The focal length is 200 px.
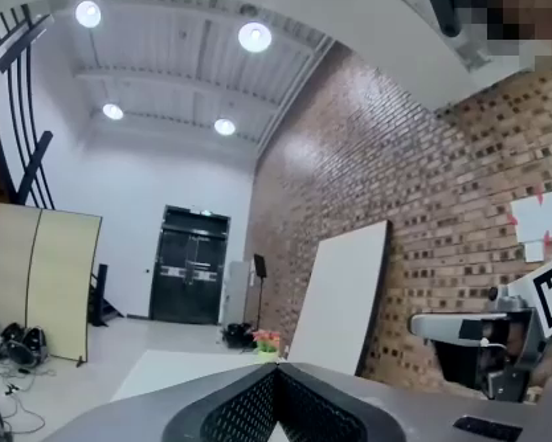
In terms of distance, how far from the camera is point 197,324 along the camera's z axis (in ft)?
15.93

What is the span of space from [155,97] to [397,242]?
6.72m

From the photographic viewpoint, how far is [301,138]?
358.9 centimetres

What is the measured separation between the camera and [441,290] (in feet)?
3.07

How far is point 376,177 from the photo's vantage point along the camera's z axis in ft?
5.60

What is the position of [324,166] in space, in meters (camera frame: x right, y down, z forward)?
(0.629, -0.724, 2.602)

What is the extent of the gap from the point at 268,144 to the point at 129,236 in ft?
15.21

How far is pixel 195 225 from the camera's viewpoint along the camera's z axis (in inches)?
221.56

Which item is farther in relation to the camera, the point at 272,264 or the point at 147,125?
the point at 147,125

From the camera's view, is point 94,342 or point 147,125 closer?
point 94,342

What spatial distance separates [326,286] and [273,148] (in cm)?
429.1

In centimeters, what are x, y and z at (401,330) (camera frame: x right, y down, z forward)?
(85.5, 69.2, 107.5)

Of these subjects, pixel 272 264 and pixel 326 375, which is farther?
pixel 272 264

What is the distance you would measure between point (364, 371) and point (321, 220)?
167.2 centimetres

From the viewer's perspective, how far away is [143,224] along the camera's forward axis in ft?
16.30

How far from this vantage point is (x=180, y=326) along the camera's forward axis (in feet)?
14.48

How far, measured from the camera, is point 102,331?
2.69m
